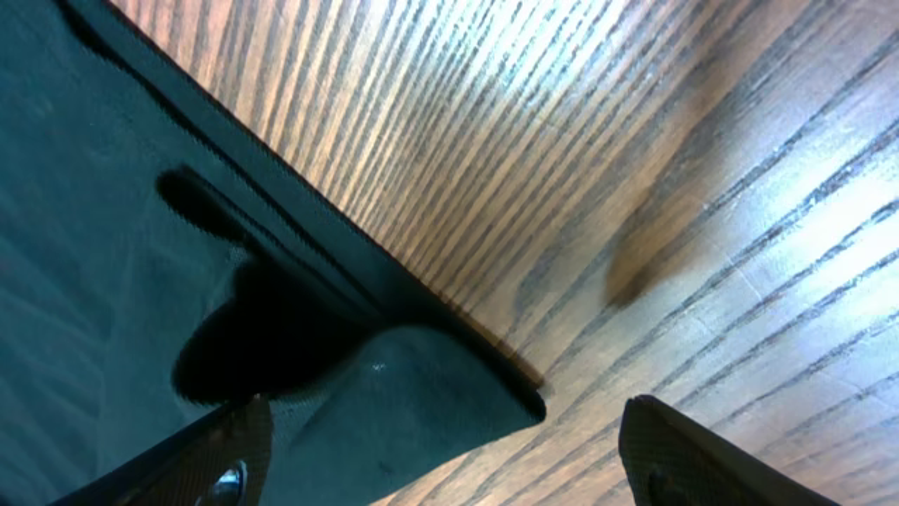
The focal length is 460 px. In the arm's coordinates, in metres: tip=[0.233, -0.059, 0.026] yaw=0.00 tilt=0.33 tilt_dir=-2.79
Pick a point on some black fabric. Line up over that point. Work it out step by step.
Black fabric: at (117, 273)
Going straight down, the gripper lands at: (486, 313)
Error right in the picture ≈ -0.134 m
Error up in the picture ≈ -0.012 m (measured in the arm's xy plane; from this camera angle, the point appears above the landing spot)
Picture right, in the arm's axes = (cos(yaw), sin(yaw)) = (cos(0.00), sin(0.00)) = (1.000, 0.000)
Picture up, in the arm's axes = (-sin(yaw), cos(yaw)) = (0.000, 1.000)
Move = error right * picture right + error up * picture up = -0.134 * (1.000, 0.000) + (-0.012) * (0.000, 1.000) = (-0.134, -0.012) m
Goal = tip + move = (0.233, -0.059) + (-0.134, -0.012) = (0.099, -0.071) m
Length of the move = sqrt((-0.134)^2 + (-0.012)^2) = 0.135 m
Already lined up (within 0.02 m)? 0.135 >= 0.02, so no
